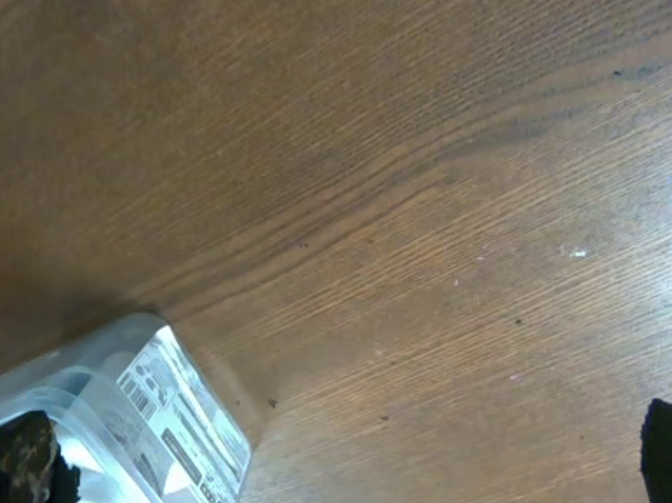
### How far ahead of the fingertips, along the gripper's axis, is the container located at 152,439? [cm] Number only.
11.7

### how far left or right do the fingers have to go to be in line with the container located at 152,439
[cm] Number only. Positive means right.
-7.8

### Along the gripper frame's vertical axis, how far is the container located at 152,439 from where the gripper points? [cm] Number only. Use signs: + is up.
-11.4

